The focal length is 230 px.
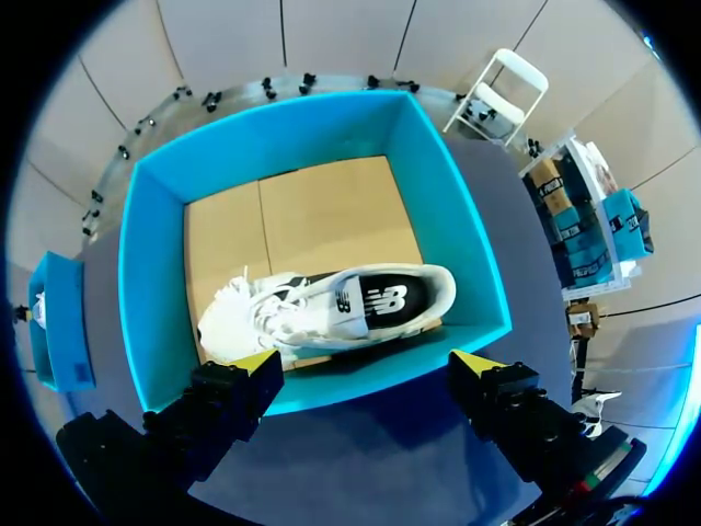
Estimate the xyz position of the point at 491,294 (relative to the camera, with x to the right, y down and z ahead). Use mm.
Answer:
(119, 23, 196)

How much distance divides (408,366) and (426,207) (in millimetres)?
196

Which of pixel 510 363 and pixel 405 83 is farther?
pixel 405 83

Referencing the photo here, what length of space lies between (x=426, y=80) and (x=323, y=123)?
183.1 centimetres

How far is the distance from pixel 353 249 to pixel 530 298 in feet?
1.097

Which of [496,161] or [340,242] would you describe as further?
[496,161]

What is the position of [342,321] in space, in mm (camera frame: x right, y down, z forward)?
(-20, 43, 187)

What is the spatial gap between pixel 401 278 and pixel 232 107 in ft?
6.409

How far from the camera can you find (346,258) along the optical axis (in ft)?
1.023

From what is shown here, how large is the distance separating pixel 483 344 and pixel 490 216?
0.281 metres

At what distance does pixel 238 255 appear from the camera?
11.40 inches

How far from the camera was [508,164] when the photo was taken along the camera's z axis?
413mm

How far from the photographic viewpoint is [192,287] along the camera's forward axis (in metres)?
0.269

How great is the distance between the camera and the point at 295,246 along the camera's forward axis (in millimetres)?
305

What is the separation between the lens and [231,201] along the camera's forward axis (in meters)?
0.302

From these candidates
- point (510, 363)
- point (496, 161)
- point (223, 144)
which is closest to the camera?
point (223, 144)

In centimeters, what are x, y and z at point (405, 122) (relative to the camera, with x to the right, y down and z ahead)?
(5.2, -19.3, 25.5)

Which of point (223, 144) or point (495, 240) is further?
point (495, 240)

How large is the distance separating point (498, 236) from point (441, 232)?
0.592 ft

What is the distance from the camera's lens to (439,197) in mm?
245

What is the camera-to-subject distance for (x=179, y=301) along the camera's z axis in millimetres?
242

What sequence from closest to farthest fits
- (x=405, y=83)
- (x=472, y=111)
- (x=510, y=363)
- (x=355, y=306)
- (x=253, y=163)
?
(x=355, y=306) < (x=253, y=163) < (x=510, y=363) < (x=405, y=83) < (x=472, y=111)

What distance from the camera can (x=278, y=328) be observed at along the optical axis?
0.192 m
